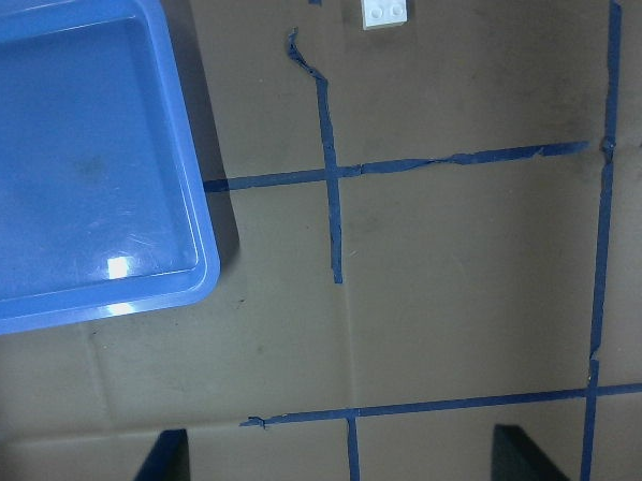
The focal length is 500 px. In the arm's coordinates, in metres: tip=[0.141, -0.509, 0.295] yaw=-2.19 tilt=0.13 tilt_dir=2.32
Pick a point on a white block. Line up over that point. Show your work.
White block: pixel (382, 16)
Going straight down, the gripper lands at: (322, 250)
Offset right in the image: about 0.046 m
Offset up in the image: about 0.190 m
Image right, in the arm's axes = (cos(yaw), sin(yaw)) = (cos(-2.19), sin(-2.19)) = (-0.580, -0.814)
Image up, in the arm's axes = (-sin(yaw), cos(yaw)) = (0.814, -0.580)
Move = offset right * image right + offset up * image up = 0.046 * (-0.580, -0.814) + 0.190 * (0.814, -0.580) = (0.128, -0.148) m
New position = tip + move = (0.141, -0.509) + (0.128, -0.148) = (0.269, -0.657) m
Distance to move = sqrt(0.128^2 + (-0.148)^2) = 0.196 m
Lined up already (within 0.02 m)? 0.196 >= 0.02, so no
